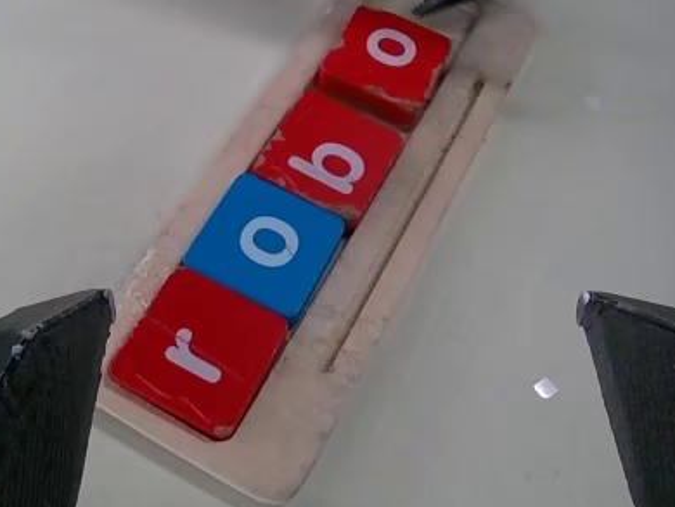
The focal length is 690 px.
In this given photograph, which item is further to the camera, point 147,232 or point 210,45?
point 210,45

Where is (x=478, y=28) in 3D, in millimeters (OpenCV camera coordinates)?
(44, -71, 218)

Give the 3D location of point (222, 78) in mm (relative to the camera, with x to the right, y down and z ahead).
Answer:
(-34, -51, 198)

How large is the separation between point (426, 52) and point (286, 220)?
71mm

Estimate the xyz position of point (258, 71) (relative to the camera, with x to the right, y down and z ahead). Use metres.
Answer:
(-0.023, -0.054, 0.201)

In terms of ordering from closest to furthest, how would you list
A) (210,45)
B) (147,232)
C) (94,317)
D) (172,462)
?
(94,317), (172,462), (147,232), (210,45)

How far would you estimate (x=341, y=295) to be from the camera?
170 mm

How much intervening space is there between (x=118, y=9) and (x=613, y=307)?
6.71 inches

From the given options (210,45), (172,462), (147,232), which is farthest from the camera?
(210,45)

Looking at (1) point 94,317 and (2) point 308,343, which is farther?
(2) point 308,343

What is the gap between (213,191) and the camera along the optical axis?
177 millimetres

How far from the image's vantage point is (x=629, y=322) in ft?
0.303

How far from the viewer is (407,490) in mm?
154

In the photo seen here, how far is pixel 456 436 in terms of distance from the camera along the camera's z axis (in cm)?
16.1

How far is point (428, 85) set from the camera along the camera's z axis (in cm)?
19.6

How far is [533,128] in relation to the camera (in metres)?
0.207

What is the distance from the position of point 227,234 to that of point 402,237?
1.81 inches

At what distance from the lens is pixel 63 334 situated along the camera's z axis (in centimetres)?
8.2

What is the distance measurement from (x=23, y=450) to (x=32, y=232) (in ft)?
0.365

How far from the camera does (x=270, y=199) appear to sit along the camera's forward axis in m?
0.173

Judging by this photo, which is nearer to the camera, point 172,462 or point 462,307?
point 172,462

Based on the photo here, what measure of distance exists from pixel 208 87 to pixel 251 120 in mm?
18

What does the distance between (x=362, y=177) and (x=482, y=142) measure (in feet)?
0.139
